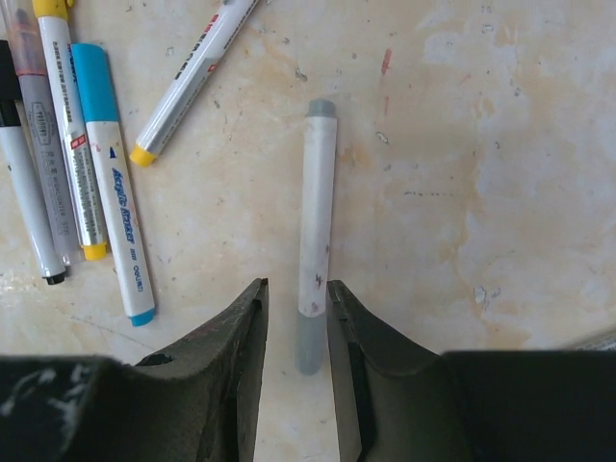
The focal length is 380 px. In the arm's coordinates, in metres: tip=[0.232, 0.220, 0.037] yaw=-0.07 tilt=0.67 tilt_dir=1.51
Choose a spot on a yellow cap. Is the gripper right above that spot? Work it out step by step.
Yellow cap: pixel (141, 158)
Going straight down, the gripper lands at: (299, 268)
Offset right in the image ≈ -0.067 m
Offset up in the image ≈ 0.049 m
Image right, in the arm's axes = (cos(yaw), sin(yaw)) = (cos(-0.07), sin(-0.07)) = (0.998, -0.070)
Image up, in the arm's axes = (-sin(yaw), cos(yaw)) = (0.070, 0.998)
Move = offset right · image right + offset up · image up = -0.067 · (0.998, -0.070) + 0.049 · (0.070, 0.998) = (-0.063, 0.054) m
Goal = tip + move = (0.232, 0.220) + (-0.063, 0.054) = (0.169, 0.274) m
Distance to move = √((-0.063)² + 0.054²) = 0.083 m
Lined up (within 0.02 m)? 0.083 ≥ 0.02, so no
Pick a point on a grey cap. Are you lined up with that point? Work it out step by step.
Grey cap: pixel (321, 108)
Going straight down, the gripper lands at: (299, 268)
Offset right in the image ≈ 0.009 m
Offset up in the image ≈ 0.070 m
Image right, in the arm's axes = (cos(yaw), sin(yaw)) = (cos(-0.07), sin(-0.07)) = (0.998, -0.070)
Image up, in the arm's axes = (-sin(yaw), cos(yaw)) = (0.070, 0.998)
Move = offset right · image right + offset up · image up = 0.009 · (0.998, -0.070) + 0.070 · (0.070, 0.998) = (0.014, 0.069) m
Goal = tip + move = (0.232, 0.220) + (0.014, 0.069) = (0.246, 0.289) m
Distance to move = √(0.014² + 0.069²) = 0.070 m
Lined up (within 0.02 m)? 0.070 ≥ 0.02, so no
